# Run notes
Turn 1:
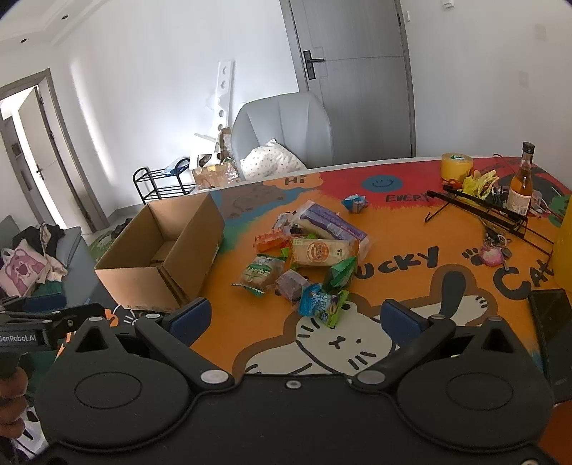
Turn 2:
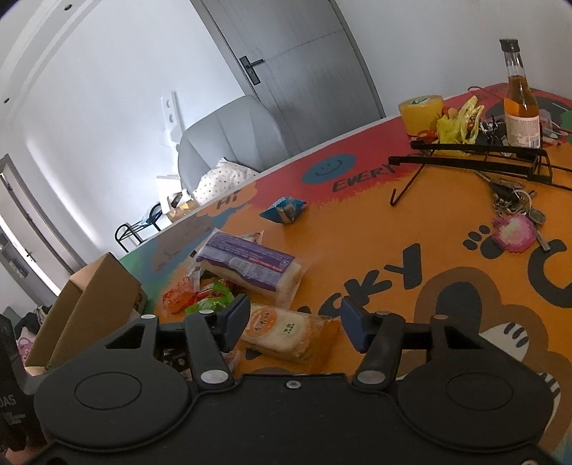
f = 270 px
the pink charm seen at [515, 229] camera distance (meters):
0.173
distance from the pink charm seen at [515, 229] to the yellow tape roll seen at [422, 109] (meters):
0.260
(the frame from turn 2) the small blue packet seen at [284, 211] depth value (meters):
0.334
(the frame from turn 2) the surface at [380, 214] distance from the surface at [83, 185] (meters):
2.812
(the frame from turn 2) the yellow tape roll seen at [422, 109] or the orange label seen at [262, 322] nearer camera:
orange label
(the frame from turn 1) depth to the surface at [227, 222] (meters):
0.580
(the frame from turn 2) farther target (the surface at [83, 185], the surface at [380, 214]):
surface at [83, 185]
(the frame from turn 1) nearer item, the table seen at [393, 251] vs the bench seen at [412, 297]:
bench
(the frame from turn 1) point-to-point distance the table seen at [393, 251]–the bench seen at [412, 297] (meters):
0.098
